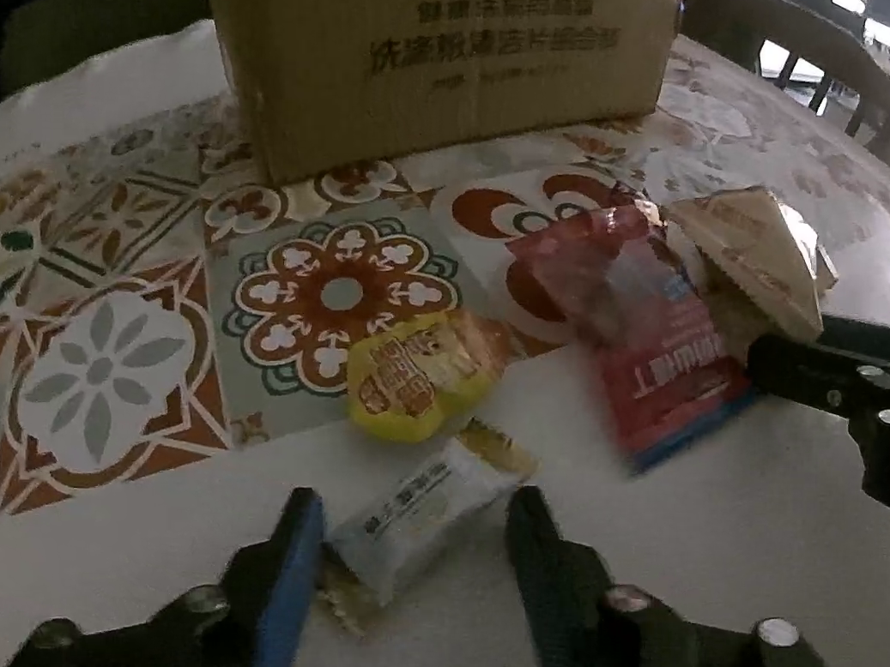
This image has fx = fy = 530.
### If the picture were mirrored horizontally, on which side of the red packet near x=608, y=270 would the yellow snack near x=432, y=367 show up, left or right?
right

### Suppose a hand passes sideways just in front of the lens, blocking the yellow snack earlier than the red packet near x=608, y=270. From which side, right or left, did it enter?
left

